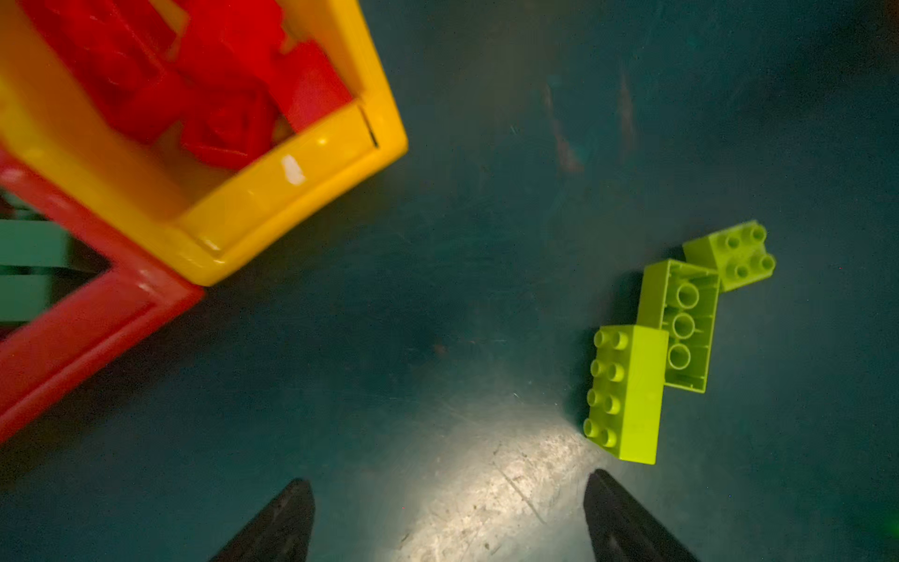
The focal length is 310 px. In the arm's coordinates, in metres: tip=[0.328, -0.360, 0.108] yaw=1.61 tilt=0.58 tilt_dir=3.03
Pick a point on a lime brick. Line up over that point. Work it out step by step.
Lime brick: at (629, 366)
Where the gripper would land: (431, 401)
Offset right in the image ~ 0.102 m
Offset up in the image ~ 0.020 m
Image right, in the arm's axes = (cos(yaw), sin(yaw)) = (cos(1.61), sin(1.61)) = (-0.039, 0.999)
Image up, in the arm's axes = (-sin(yaw), cos(yaw)) = (-0.999, -0.039)
Move = offset right * image right + offset up * image up = 0.102 * (-0.039, 0.999) + 0.020 * (-0.999, -0.039) = (-0.024, 0.101) m
New position = tip + move = (0.328, -0.360) + (-0.024, 0.101) = (0.304, -0.259) m
Length of the move = sqrt((-0.024)**2 + 0.101**2) = 0.104 m
Lined up before the move (within 0.02 m)? 0.104 >= 0.02, so no
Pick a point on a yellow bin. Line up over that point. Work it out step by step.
Yellow bin: at (204, 215)
Where the gripper would land: (431, 401)
Offset right in the image ~ -0.098 m
Offset up in the image ~ 0.083 m
Image right, in the arm's axes = (cos(yaw), sin(yaw)) = (cos(1.61), sin(1.61)) = (-0.039, 0.999)
Image up, in the arm's axes = (-sin(yaw), cos(yaw)) = (-0.999, -0.039)
Move = offset right * image right + offset up * image up = -0.098 * (-0.039, 0.999) + 0.083 * (-0.999, -0.039) = (-0.079, -0.101) m
New position = tip + move = (0.328, -0.360) + (-0.079, -0.101) = (0.249, -0.461) m
Length of the move = sqrt((-0.079)**2 + (-0.101)**2) = 0.128 m
Lined up before the move (within 0.02 m)? 0.128 >= 0.02, so no
